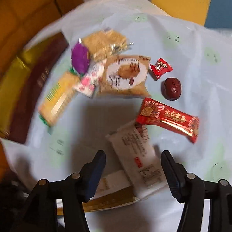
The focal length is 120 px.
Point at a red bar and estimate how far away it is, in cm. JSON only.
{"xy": [166, 119], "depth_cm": 12.8}
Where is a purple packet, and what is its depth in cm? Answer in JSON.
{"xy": [80, 57], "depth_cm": 15.2}
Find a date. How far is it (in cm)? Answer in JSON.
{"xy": [171, 87], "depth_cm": 14.0}
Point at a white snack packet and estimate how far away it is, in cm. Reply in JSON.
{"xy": [137, 150], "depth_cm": 12.0}
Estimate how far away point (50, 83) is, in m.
0.191
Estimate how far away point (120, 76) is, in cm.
14.6
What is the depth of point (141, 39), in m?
0.201
